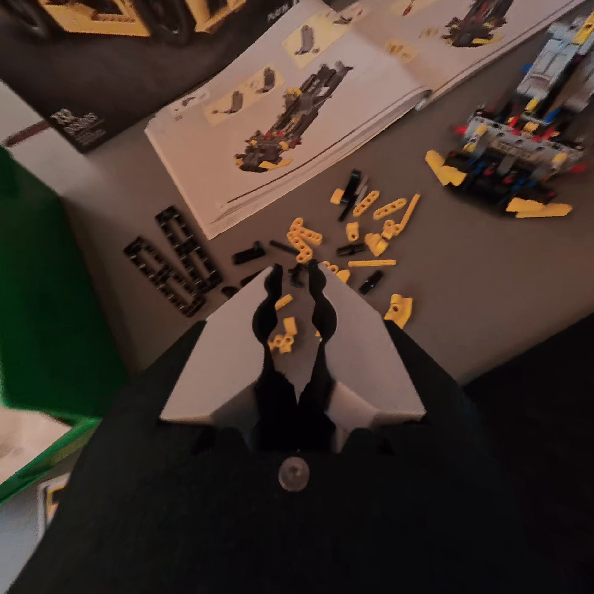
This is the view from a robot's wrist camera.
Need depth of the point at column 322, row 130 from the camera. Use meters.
0.269 m
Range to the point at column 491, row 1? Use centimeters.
29.7 cm
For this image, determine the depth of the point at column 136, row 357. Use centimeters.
22.8 cm
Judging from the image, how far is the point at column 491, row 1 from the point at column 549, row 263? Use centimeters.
33.3 cm
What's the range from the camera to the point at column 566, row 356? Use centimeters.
16.6 cm
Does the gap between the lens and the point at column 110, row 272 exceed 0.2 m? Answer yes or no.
Yes
